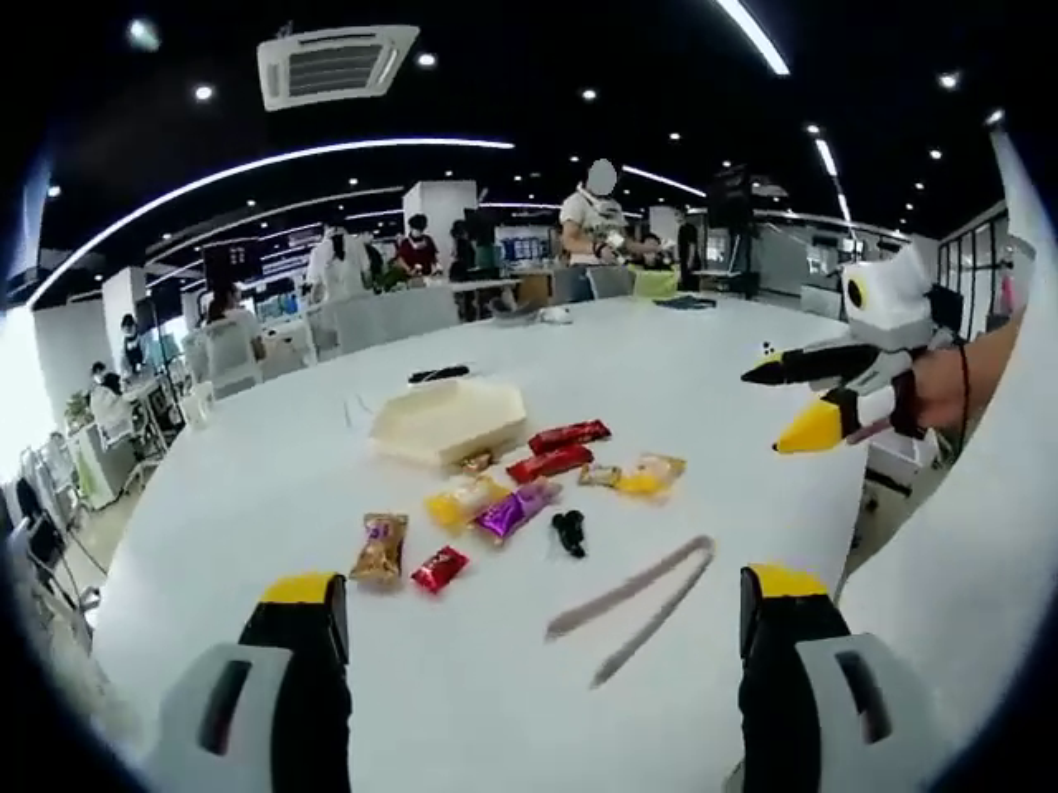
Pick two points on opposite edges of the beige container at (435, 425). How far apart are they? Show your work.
Physical size ~ 20.0 cm
Edge pixels: (377, 444), (522, 396)
Apparent size = sqrt((522 - 377)**2 + (444 - 396)**2) = 153 px
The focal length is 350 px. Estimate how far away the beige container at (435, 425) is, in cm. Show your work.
Distance = focal length * physical size / apparent size = 350 * 20.0 / 153 = 45.8 cm
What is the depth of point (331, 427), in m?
0.50
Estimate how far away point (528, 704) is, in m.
0.15
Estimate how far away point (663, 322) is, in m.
1.02
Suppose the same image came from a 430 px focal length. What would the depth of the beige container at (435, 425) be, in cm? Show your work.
Distance = focal length * physical size / apparent size = 430 * 20.0 / 153 = 56.2 cm
